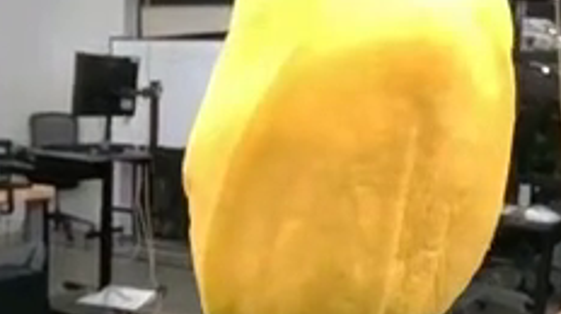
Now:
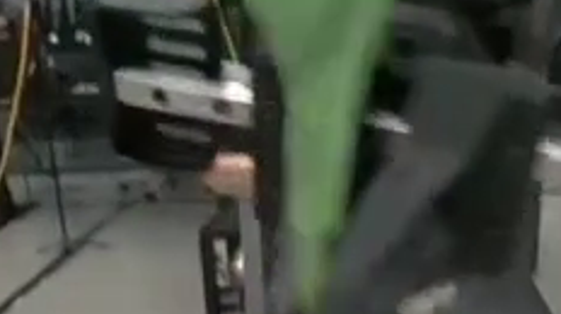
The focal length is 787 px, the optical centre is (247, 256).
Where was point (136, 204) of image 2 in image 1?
out of view
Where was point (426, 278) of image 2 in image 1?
moved
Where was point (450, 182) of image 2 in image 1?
moved
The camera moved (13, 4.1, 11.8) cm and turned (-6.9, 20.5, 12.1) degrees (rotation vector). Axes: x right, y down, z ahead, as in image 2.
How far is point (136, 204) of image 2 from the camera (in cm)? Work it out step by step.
In image 1: out of view, so can't triangulate
Depth by eye ≈ 484.3 cm
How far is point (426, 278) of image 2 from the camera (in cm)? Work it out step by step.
In image 1: it moved, so can't triangulate
Depth by eye ≈ 18.0 cm
